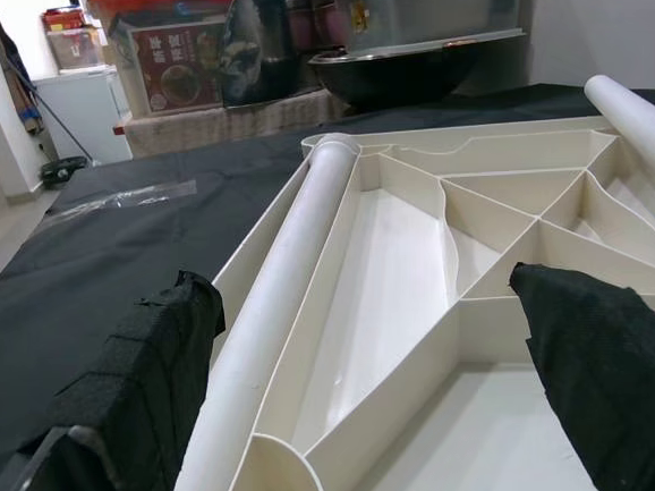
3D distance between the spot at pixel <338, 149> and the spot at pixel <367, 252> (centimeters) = 14
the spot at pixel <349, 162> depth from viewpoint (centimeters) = 39
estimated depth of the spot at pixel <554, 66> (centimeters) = 74
